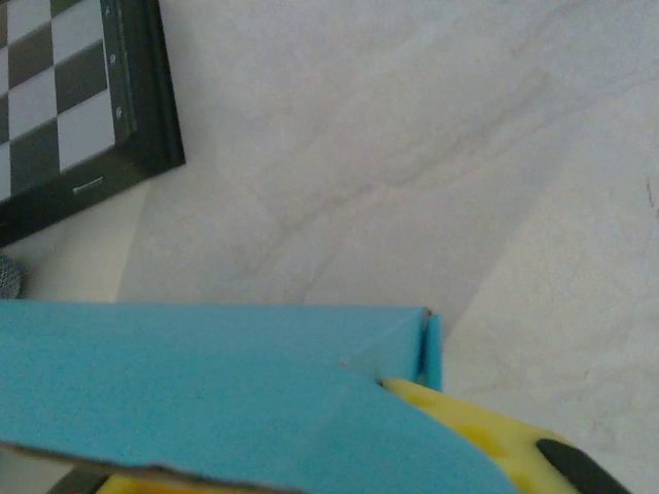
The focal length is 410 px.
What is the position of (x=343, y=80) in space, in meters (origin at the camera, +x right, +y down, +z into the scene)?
(0.011, -0.098, 0.234)

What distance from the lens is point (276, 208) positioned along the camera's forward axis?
0.229 meters

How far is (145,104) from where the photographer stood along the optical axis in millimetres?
238

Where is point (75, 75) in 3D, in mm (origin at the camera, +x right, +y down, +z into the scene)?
(-155, -108, 249)

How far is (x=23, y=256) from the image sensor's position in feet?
0.941

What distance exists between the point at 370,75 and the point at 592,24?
0.111 metres

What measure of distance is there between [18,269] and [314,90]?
0.233m

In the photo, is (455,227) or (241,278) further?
(241,278)

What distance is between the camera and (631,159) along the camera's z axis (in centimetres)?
17.8

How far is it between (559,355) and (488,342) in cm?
2.8

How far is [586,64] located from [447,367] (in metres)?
0.160

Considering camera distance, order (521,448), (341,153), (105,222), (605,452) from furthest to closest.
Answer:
(105,222) → (341,153) → (605,452) → (521,448)

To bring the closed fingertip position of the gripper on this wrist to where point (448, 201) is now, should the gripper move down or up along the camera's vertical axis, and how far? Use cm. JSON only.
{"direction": "up", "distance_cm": 5.8}

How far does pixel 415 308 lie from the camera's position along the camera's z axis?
0.190 meters

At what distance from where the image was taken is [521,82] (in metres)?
0.201

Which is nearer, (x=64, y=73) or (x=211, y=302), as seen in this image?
(x=211, y=302)

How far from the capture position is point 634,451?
15.5 cm

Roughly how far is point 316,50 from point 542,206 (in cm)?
15.8

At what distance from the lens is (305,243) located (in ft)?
0.718

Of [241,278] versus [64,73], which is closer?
[241,278]

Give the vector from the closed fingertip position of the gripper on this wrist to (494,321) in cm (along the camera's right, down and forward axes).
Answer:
(7.5, -0.2, 8.8)

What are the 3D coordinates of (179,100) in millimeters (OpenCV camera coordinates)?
(-98, -100, 271)

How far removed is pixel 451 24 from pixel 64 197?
25.4 cm

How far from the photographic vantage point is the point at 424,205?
202 mm

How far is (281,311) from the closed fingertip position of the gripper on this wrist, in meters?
0.115

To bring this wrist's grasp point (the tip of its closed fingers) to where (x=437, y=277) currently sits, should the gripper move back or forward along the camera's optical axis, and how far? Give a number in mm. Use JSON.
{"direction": "forward", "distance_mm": 100}

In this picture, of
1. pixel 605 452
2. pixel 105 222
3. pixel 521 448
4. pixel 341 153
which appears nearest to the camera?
pixel 521 448
